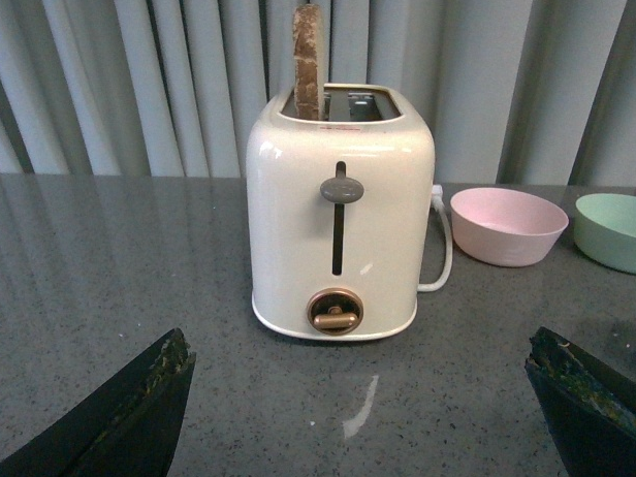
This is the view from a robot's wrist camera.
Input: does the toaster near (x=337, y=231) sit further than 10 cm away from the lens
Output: yes
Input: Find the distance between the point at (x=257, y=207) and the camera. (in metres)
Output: Somewhere near 0.266 m.
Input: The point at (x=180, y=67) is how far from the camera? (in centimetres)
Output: I'd say 54.8 cm.
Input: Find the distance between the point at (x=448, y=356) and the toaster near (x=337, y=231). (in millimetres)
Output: Roughly 137 mm.
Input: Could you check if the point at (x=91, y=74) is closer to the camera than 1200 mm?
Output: yes
